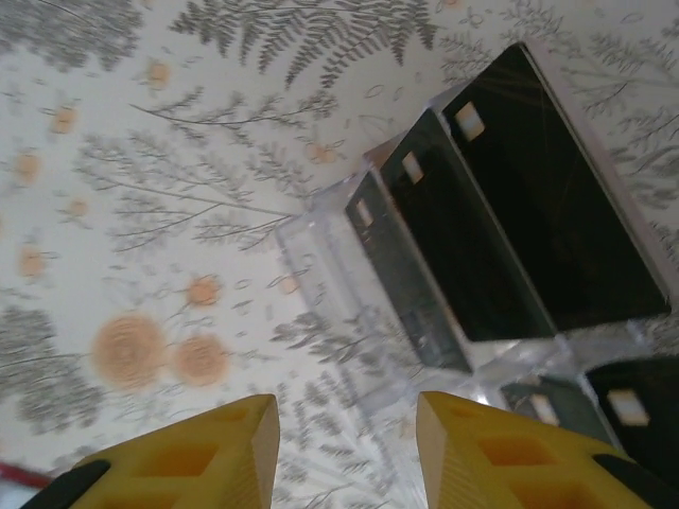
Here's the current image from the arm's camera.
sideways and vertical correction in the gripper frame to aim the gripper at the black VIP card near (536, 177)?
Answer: right by 5.9 centimeters, up by 3.9 centimeters
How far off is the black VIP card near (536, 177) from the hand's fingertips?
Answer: 9.0 centimeters
